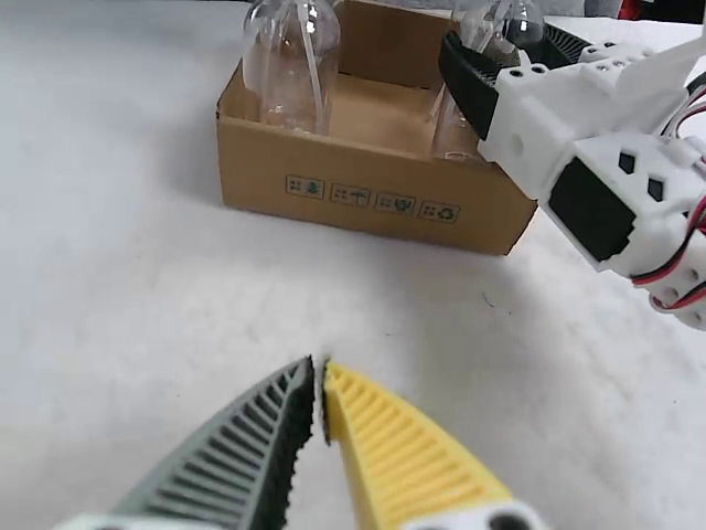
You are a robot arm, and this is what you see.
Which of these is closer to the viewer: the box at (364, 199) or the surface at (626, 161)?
The surface at (626, 161) is nearer the lens.
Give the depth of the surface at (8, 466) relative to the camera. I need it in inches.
It's roughly 7.4 inches from the lens.
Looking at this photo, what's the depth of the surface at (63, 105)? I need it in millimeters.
It's about 340 millimeters away.
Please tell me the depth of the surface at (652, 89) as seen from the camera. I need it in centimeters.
19.2 centimeters.
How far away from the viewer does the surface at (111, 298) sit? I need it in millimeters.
It's roughly 245 millimeters from the lens.
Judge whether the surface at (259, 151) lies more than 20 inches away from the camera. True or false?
false
